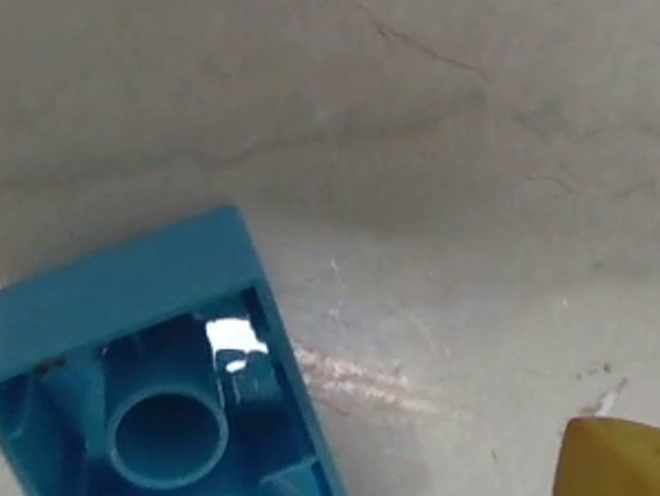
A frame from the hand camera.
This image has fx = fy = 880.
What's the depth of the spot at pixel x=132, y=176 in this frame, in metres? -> 0.10
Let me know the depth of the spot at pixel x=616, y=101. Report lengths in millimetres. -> 116
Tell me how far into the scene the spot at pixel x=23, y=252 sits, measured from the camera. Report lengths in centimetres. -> 10
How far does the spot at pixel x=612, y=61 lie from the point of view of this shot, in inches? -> 4
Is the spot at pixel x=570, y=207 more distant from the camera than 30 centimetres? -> no
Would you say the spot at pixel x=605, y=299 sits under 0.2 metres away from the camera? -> yes
